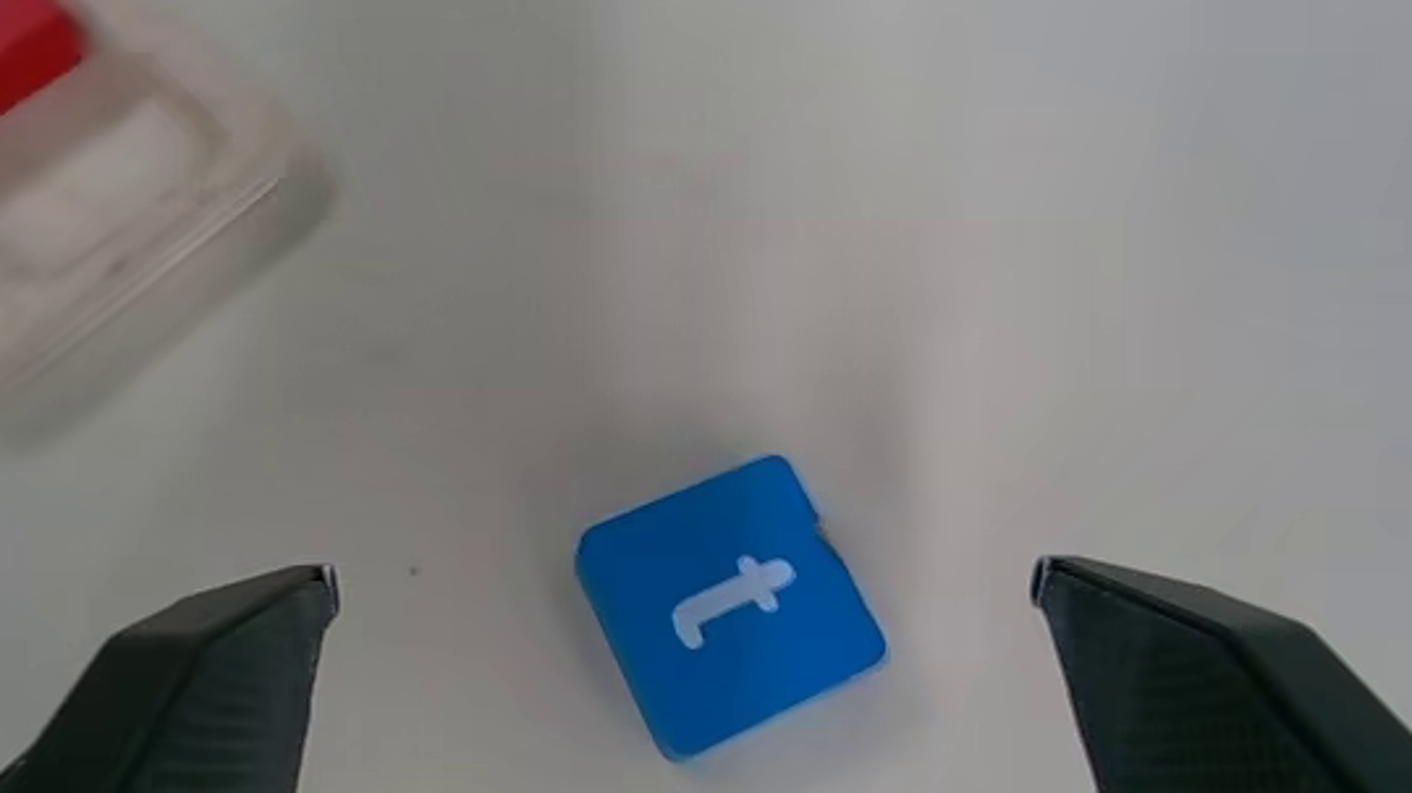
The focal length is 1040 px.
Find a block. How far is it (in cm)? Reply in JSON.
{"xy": [732, 608], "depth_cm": 14.3}
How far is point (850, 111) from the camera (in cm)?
19.9
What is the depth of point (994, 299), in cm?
18.7
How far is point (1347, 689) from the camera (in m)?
0.07
